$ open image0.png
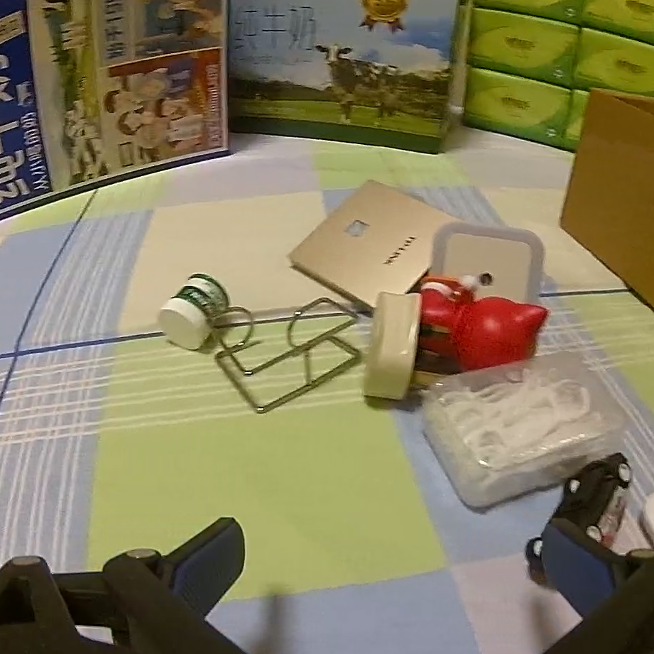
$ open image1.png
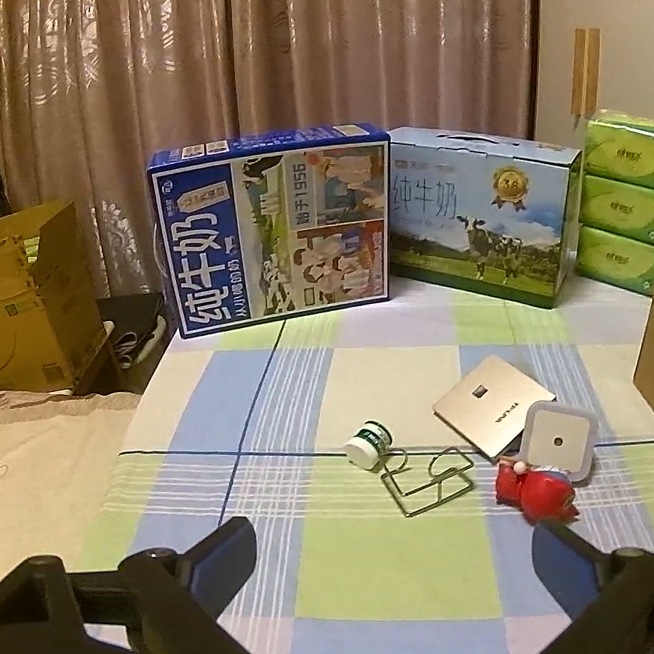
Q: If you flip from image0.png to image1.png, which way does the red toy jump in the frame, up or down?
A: Down.
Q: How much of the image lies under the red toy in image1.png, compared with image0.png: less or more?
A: Less.
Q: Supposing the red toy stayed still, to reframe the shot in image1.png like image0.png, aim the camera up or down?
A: Down.
